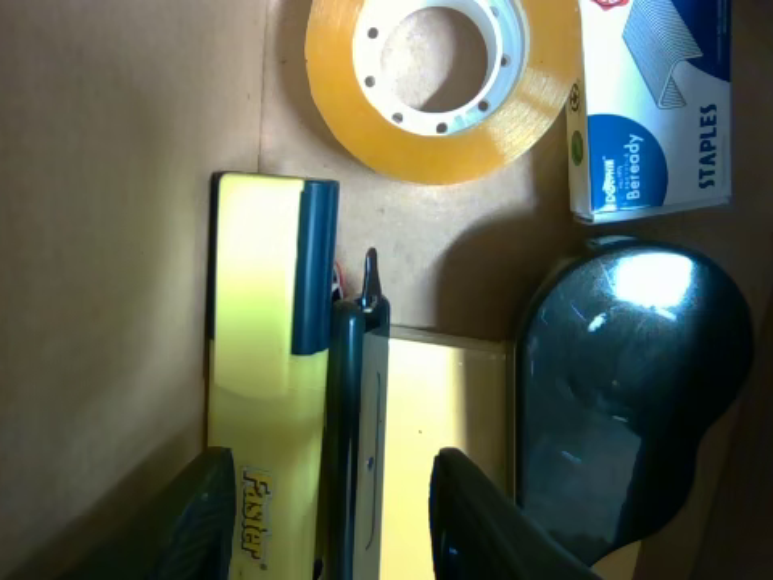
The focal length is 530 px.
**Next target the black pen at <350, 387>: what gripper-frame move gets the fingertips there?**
1 cm to the right; 1 cm up; 2 cm forward

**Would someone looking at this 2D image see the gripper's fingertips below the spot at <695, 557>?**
no

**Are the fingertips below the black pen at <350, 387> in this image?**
yes

